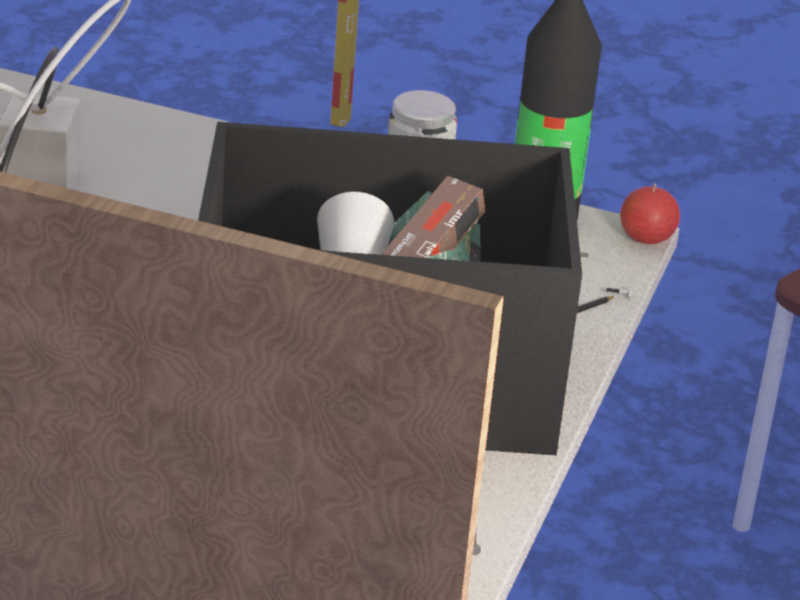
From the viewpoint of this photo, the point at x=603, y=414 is 3.72 meters away.
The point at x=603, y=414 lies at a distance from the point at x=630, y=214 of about 1.21 meters.
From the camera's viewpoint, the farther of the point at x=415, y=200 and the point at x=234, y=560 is the point at x=415, y=200.
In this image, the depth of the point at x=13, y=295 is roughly 1.78 meters.
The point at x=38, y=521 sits 1.90 meters from the camera.
